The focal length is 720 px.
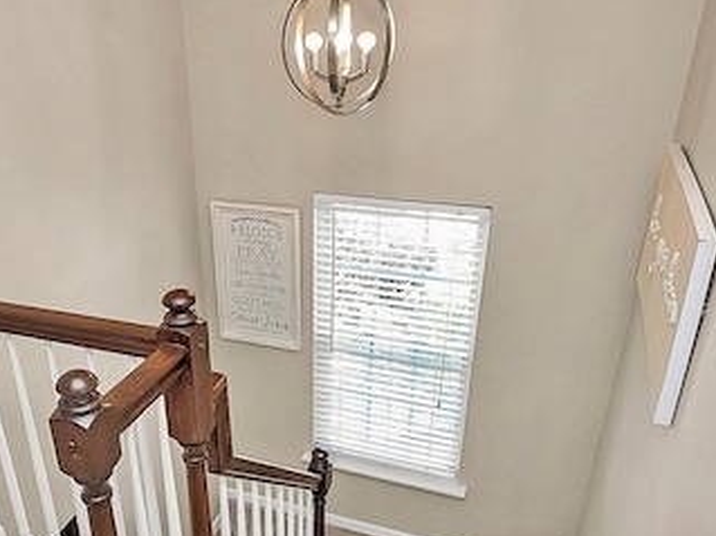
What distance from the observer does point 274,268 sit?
152 inches

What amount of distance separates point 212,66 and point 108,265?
1154mm

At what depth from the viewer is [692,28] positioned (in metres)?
2.98

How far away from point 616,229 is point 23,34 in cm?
250

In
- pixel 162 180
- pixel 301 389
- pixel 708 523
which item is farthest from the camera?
pixel 301 389

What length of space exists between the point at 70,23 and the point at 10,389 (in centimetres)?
140

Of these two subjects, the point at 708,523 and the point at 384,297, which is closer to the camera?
the point at 708,523

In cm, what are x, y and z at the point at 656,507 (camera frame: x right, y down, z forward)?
(85, 70, 213)

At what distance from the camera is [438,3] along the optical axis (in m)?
3.20

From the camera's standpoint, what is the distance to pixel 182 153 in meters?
3.67

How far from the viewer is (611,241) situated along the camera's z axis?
3.34 m

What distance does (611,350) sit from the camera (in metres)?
3.53

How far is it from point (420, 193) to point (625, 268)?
96 cm

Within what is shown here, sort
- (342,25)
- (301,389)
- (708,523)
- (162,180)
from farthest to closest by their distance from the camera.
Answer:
(301,389), (162,180), (342,25), (708,523)

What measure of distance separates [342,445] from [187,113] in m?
2.07

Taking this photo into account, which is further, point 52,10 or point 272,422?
point 272,422

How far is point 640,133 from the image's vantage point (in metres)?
3.16

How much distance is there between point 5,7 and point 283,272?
6.23 feet

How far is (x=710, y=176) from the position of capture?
2.28 metres

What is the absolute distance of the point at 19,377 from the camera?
170 centimetres

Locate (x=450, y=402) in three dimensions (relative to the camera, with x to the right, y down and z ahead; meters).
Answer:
(0.48, 0.74, 3.93)

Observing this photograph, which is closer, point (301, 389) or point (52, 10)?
point (52, 10)

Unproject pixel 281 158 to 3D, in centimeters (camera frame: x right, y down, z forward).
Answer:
(-40, -54, 365)
